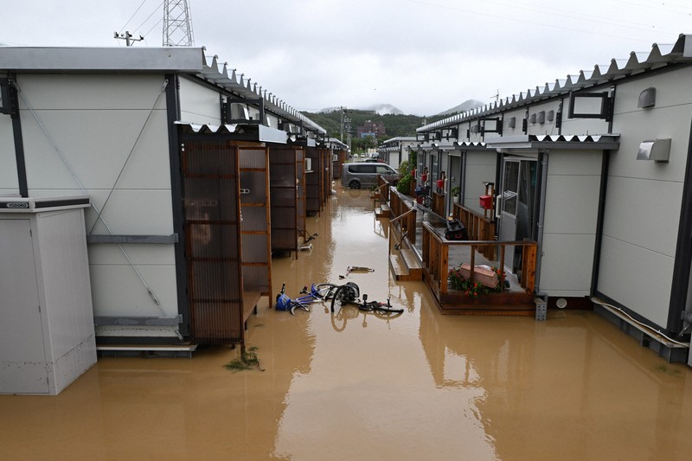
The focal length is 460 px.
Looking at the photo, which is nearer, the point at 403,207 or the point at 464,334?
the point at 464,334

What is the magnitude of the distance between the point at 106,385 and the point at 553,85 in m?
8.32

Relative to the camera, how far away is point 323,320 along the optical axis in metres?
6.62

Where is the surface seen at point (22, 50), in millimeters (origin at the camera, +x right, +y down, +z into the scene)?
(-3296, -1830, 4727)

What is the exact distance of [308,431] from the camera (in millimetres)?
3951

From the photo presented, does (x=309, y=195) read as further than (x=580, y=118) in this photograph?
Yes

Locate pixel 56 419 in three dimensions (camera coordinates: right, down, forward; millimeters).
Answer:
(-2576, 1687, 4137)

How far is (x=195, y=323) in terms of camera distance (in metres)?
5.32

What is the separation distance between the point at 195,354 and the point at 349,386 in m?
1.95

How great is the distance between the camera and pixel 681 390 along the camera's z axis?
15.4 feet

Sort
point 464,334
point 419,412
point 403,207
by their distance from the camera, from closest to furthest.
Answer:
point 419,412
point 464,334
point 403,207

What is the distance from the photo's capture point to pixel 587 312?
6914mm

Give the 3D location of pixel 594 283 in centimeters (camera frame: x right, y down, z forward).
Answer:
(367, 78, 685)

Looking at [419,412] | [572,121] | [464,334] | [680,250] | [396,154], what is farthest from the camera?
[396,154]

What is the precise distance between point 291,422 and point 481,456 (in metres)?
1.61

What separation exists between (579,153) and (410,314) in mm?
3336

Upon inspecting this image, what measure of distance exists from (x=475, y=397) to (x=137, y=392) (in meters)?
3.33

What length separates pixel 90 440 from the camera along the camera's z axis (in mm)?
3848

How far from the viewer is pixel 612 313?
21.1ft

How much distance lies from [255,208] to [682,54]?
221 inches

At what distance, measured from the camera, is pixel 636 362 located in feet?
17.5

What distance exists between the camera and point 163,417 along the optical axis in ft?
13.7

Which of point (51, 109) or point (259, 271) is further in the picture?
point (259, 271)
